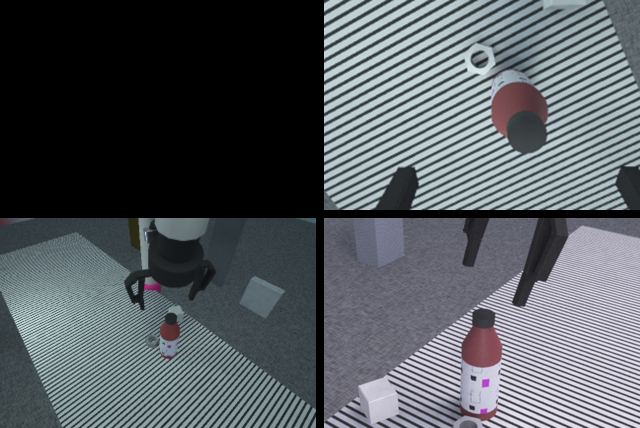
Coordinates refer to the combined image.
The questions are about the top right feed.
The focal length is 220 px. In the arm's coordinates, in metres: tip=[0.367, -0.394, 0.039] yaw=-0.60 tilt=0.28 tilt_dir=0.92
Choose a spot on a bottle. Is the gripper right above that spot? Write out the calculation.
Bottle: pixel (515, 101)
Where the gripper would land: (510, 134)
Gap right in the picture ≈ 0.006 m
Gap up in the picture ≈ 0.018 m
Picture right, in the arm's axes = (cos(yaw), sin(yaw)) = (cos(-0.60), sin(-0.60)) = (0.825, -0.565)
Picture up, in the arm's axes = (-sin(yaw), cos(yaw)) = (0.565, 0.825)
Move = gap right · picture right + gap up · picture up = 0.006 · (0.825, -0.565) + 0.018 · (0.565, 0.825) = (0.015, 0.011) m
New position = tip + move = (0.367, -0.394) + (0.015, 0.011) = (0.382, -0.383) m
Distance to move = √(0.015² + 0.011²) = 0.019 m
Lined up (within 0.02 m)? 0.019 < 0.02, so yes
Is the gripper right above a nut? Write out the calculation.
Nut: pixel (479, 69)
Where the gripper would land: (510, 134)
Gap right in the picture ≈ -0.032 m
Gap up in the picture ≈ 0.029 m
Picture right, in the arm's axes = (cos(yaw), sin(yaw)) = (cos(-0.60), sin(-0.60)) = (0.825, -0.565)
Picture up, in the arm's axes = (-sin(yaw), cos(yaw)) = (0.565, 0.825)
Move = gap right · picture right + gap up · picture up = -0.032 · (0.825, -0.565) + 0.029 · (0.565, 0.825) = (-0.010, 0.042) m
New position = tip + move = (0.367, -0.394) + (-0.010, 0.042) = (0.357, -0.352) m
Distance to move = √((-0.010)² + 0.042²) = 0.043 m
Lined up (within 0.02 m)? 0.043 ≥ 0.02, so no
